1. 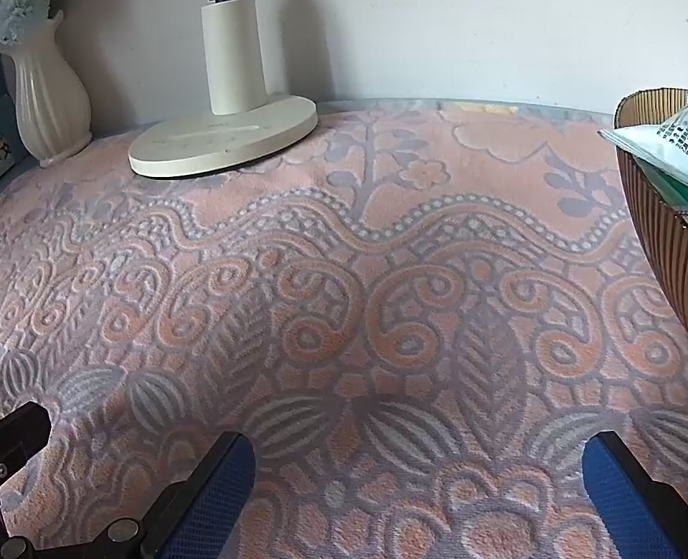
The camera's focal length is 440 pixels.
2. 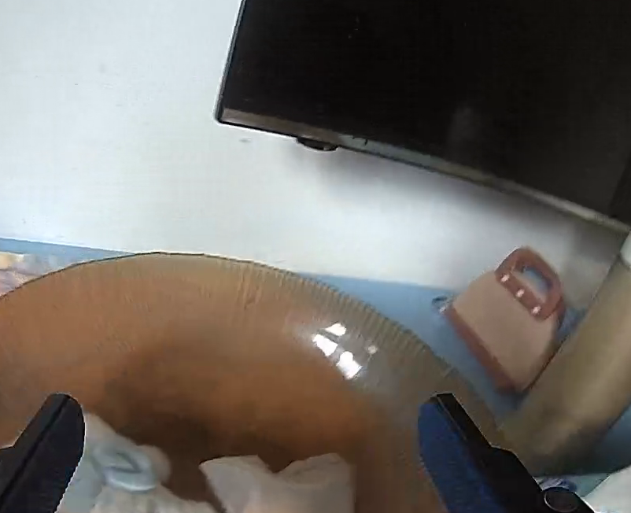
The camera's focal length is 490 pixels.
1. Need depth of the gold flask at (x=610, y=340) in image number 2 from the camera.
Around 10.4 in.
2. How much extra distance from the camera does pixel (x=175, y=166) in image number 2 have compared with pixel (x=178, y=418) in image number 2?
About 5.1 in.
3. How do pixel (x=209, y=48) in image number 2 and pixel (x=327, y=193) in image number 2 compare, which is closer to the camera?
Pixel (x=209, y=48) in image number 2 is nearer the lens.
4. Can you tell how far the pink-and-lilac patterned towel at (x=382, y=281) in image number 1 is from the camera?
I'd estimate 7.6 in.
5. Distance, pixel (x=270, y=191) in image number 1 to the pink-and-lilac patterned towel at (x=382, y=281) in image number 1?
Approximately 4.2 in.
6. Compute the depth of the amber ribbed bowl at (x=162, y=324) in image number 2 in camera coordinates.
9.3 in from the camera.
